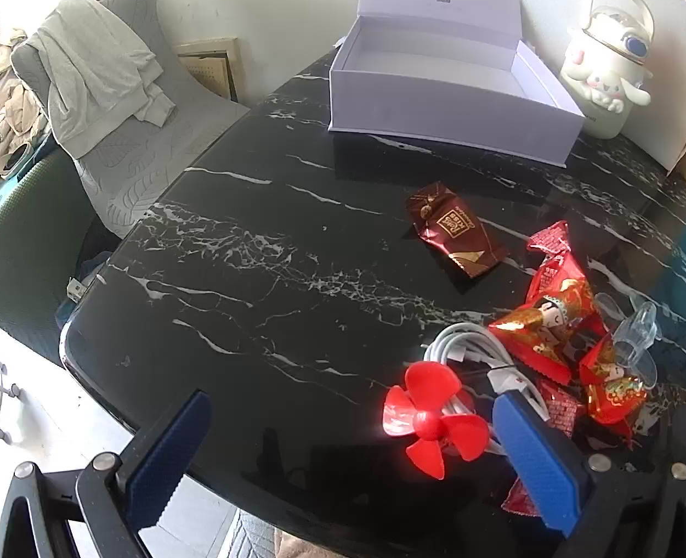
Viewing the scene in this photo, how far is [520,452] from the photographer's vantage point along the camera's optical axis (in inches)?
3.29

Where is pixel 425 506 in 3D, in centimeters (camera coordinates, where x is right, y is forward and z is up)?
(3.8, 12.9, -10.7)

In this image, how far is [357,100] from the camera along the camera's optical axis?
24.9cm

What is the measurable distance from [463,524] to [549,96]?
38.2cm

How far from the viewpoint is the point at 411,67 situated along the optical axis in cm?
35.2

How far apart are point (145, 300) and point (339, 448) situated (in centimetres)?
15.0

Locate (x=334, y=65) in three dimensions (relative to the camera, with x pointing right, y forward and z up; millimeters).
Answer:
(-9, 237, 175)

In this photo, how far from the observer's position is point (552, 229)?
19.6 cm

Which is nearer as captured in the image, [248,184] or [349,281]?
[349,281]

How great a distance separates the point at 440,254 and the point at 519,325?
70 mm

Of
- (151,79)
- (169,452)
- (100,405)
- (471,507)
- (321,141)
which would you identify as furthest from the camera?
(151,79)

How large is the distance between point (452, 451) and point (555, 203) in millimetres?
210

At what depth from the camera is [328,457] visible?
0.144m

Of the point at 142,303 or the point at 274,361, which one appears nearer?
the point at 274,361

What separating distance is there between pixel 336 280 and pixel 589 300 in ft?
0.469

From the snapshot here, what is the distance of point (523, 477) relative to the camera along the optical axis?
0.079 m

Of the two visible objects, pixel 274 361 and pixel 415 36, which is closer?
pixel 274 361

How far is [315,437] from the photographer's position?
0.492 feet

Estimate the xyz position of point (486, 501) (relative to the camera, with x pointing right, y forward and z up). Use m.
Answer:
(0.070, 0.127, -0.108)

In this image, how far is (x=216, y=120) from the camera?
0.777 metres

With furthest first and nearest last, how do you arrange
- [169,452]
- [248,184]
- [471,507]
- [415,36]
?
[415,36] > [248,184] > [471,507] > [169,452]

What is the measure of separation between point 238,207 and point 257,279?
0.217 ft

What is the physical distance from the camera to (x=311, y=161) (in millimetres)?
256
